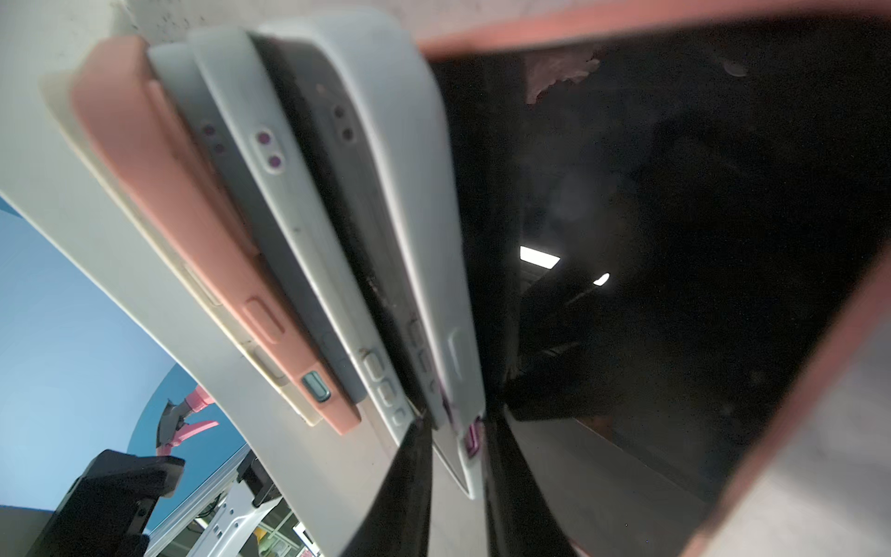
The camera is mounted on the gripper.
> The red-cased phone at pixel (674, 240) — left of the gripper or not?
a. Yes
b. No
b. No
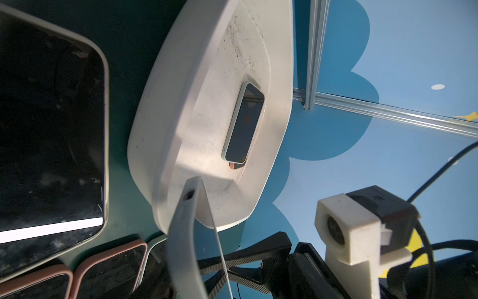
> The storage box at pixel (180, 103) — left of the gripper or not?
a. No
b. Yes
b. Yes
